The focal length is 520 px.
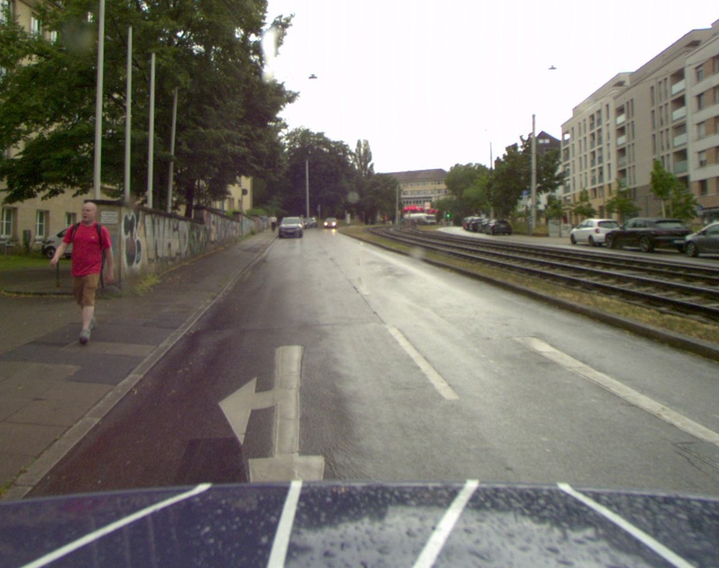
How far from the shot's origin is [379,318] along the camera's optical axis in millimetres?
8752

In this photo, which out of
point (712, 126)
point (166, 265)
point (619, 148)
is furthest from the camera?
point (619, 148)

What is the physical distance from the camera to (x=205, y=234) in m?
19.1

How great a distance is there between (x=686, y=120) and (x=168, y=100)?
58.4 metres

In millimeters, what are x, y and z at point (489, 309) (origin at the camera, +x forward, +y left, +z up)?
(9464, -2143, -386)

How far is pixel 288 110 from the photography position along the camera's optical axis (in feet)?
72.1

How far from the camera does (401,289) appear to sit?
11.8 metres

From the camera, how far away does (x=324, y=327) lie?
7991 mm

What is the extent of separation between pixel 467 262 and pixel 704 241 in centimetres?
1011

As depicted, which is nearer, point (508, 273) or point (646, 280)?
point (646, 280)

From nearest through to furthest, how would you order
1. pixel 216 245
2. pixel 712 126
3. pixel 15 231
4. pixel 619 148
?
1. pixel 216 245
2. pixel 15 231
3. pixel 712 126
4. pixel 619 148

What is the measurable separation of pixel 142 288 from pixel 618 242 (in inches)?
958

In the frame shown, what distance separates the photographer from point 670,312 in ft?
30.3

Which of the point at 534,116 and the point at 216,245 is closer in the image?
the point at 216,245

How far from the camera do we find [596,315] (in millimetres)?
8470

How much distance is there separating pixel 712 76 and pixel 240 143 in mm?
53286

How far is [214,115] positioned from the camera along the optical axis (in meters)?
16.9

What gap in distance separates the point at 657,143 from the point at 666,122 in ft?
11.0

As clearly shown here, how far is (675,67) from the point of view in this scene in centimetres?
5913

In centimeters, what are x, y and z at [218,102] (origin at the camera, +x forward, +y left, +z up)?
(1760, 519, 655)

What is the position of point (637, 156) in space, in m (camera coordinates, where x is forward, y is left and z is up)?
(69.43, -34.49, 16.54)

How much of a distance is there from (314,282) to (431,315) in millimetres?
4898

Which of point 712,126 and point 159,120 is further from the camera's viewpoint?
point 712,126
